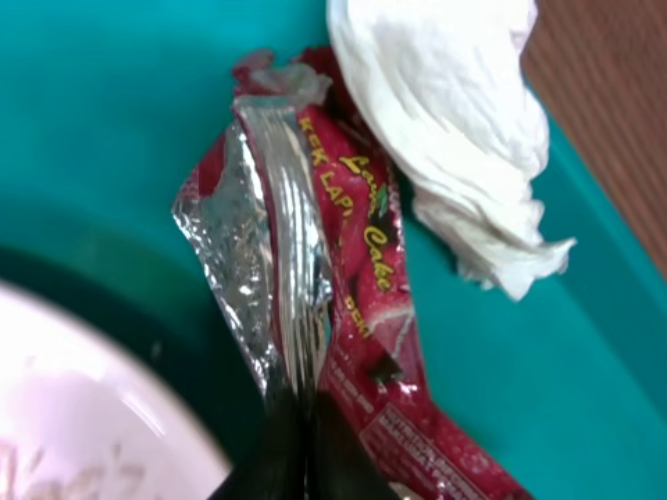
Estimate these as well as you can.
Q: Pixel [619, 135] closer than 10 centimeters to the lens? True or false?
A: False
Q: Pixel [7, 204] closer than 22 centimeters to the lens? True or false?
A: True
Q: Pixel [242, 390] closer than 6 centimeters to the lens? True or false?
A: False
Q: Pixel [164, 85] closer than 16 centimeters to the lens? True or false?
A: True
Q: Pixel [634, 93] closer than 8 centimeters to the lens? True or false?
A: False
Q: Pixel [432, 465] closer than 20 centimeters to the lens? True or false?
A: True
